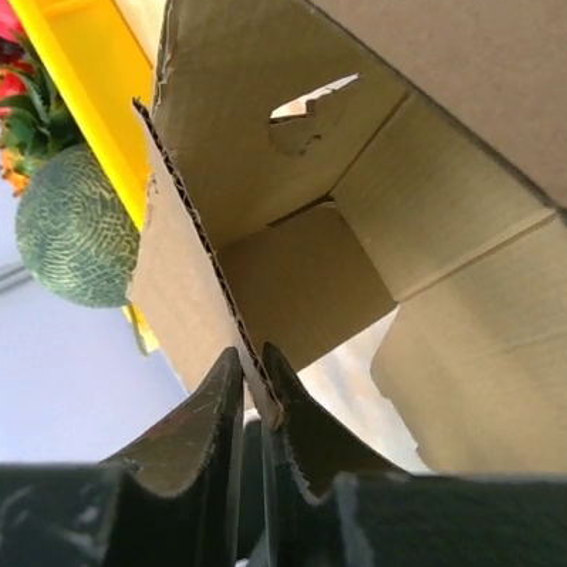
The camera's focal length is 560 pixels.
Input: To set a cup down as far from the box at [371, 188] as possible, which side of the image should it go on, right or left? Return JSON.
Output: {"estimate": "left"}
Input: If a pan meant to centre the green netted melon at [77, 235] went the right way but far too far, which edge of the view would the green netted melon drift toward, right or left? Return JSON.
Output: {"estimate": "right"}
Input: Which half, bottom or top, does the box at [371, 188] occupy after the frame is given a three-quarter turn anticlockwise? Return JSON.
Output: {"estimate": "bottom"}
